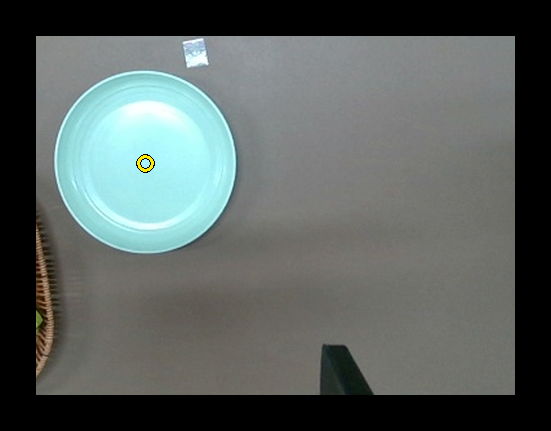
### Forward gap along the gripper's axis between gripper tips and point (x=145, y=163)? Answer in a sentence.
To be level with point (x=145, y=163), the gripper must still advance 39.9 cm.

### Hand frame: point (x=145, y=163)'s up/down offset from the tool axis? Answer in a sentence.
According to the wrist camera, point (x=145, y=163) sits relative to the claw's center line at 3.0 cm up.

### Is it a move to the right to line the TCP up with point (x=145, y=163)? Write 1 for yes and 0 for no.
0

